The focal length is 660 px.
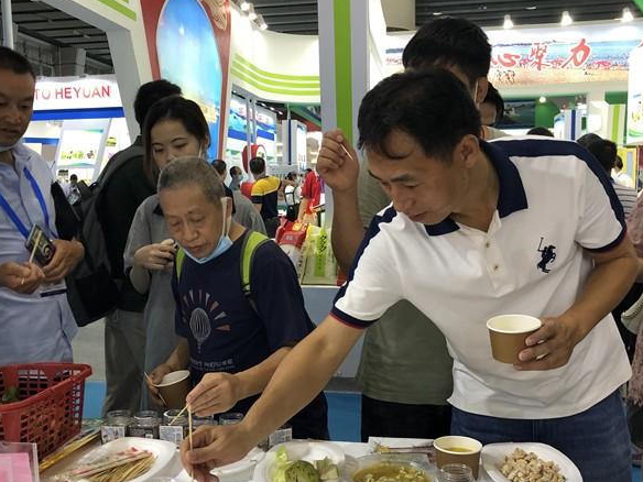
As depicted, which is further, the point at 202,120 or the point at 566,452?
the point at 202,120

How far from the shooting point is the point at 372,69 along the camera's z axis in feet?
17.8

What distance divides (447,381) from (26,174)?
1.57m

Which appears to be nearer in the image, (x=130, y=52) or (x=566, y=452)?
(x=566, y=452)

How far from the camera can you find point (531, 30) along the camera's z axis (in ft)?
39.9

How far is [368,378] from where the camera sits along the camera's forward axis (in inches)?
84.4

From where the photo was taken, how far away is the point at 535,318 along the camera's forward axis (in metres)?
1.41

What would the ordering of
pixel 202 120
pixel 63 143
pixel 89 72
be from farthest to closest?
pixel 89 72 → pixel 63 143 → pixel 202 120

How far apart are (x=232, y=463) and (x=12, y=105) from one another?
136cm

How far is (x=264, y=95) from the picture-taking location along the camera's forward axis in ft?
42.4

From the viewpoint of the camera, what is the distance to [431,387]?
81.0 inches

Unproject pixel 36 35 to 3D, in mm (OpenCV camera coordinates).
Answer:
(-7163, -5160, 16642)

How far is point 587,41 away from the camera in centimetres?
1217

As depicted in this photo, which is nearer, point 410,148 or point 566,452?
point 410,148

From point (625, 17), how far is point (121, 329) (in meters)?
15.3

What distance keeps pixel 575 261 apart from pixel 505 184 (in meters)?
0.28

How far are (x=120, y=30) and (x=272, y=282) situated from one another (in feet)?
15.6

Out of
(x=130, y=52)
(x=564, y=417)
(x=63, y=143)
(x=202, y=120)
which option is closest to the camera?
(x=564, y=417)

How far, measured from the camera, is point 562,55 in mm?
12283

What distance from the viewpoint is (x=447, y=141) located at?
141cm

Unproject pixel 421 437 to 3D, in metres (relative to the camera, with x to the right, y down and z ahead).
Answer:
(0.32, 0.63, 2.10)

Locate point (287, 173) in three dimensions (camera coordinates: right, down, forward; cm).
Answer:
(-71, -141, 1392)

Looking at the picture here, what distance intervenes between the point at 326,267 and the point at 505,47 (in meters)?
9.00
